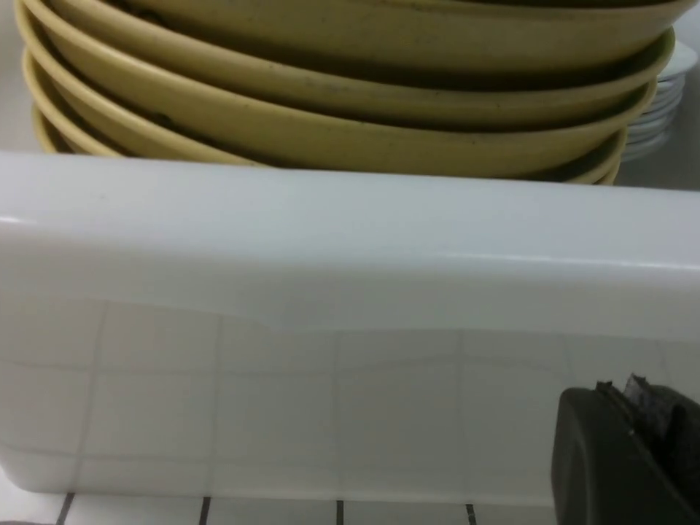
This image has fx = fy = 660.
Tell me the distance from the camera to the surface at <464, 81>. [cm] Round it.
16

So how far away from us is the surface at <275, 310> in this picture, in cm? Round it.
13

Camera-to-surface at <323, 106> range, in cm? Round it.
16

What's the depth to the surface at <485, 90>, in cm? Round it.
16

Which would the camera see as farther away: the surface at <693, 238> or the surface at <195, 36>?
surface at <195, 36>

